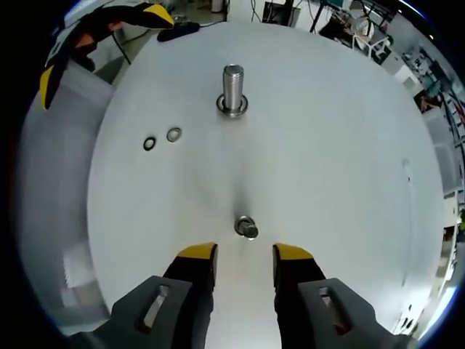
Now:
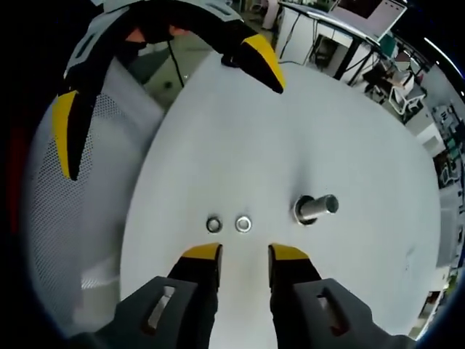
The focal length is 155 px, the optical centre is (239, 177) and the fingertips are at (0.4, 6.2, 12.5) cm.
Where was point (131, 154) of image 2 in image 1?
[84, 138]
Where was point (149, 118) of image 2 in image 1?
[100, 99]
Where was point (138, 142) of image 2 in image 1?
[91, 124]
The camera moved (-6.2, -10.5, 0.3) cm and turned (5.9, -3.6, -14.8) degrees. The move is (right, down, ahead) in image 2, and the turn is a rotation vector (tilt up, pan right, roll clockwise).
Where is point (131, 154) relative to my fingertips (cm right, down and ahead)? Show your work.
In image 1: (84, 138)
Lens distortion: too large to triangulate
Estimated depth: about 18.8 cm
Right of the camera: about -16.1 cm
Down from the camera: about -3.5 cm
Offset = (right, down, depth) - fingertips = (-16.1, -3.5, 18.8) - (0.4, 6.2, 12.5) = (-16.5, -9.7, 6.3) cm
Is that point where the fingertips would close? no
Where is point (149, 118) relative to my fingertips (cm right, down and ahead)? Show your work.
In image 1: (100, 99)
Lens distortion: too large to triangulate
Estimated depth: about 20.3 cm
Right of the camera: about -14.3 cm
Down from the camera: about -9.5 cm
Offset = (right, down, depth) - fingertips = (-14.3, -9.5, 20.3) - (0.4, 6.2, 12.5) = (-14.7, -15.7, 7.8) cm
Is that point where the fingertips would close? no
